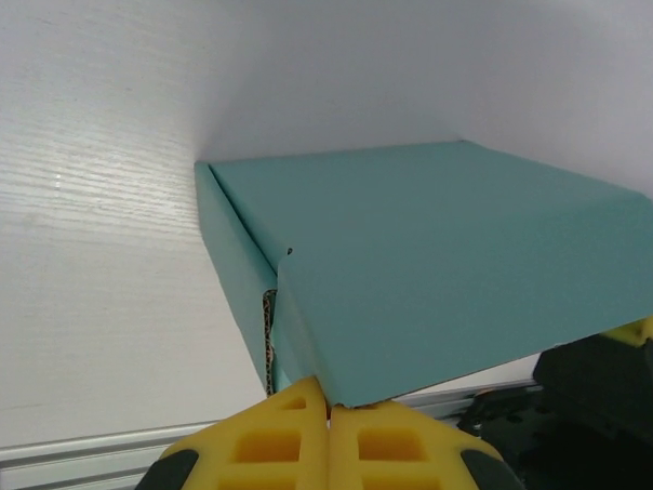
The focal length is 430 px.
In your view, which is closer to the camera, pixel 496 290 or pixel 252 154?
pixel 496 290

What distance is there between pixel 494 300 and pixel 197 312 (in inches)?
6.73

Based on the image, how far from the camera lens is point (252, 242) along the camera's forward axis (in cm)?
12.4

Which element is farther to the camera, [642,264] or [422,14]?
[422,14]

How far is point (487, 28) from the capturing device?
20.7 centimetres

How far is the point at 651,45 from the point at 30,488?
472mm

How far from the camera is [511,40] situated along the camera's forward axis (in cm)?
21.7

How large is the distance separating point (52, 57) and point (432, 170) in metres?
0.143

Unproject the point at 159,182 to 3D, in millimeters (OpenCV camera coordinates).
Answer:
(-71, -27, 179)

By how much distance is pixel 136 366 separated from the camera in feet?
0.764

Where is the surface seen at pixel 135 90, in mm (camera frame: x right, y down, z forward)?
(-71, -57, 156)

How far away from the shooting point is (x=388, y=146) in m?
0.221

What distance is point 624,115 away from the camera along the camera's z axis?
11.66 inches

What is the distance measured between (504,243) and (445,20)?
0.434 feet

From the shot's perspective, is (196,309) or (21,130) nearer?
(21,130)

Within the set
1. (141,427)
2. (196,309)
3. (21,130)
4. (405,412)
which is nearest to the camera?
(405,412)

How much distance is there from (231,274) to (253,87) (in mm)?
80

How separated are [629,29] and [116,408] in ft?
1.236

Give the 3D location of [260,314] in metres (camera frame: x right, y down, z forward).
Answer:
(-0.018, 0.019, 0.115)

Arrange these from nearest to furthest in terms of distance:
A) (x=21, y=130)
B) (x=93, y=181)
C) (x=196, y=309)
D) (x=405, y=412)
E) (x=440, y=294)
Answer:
(x=405, y=412) < (x=440, y=294) < (x=21, y=130) < (x=93, y=181) < (x=196, y=309)

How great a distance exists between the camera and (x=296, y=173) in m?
0.170

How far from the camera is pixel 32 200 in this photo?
0.532 ft

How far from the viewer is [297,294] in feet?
0.298
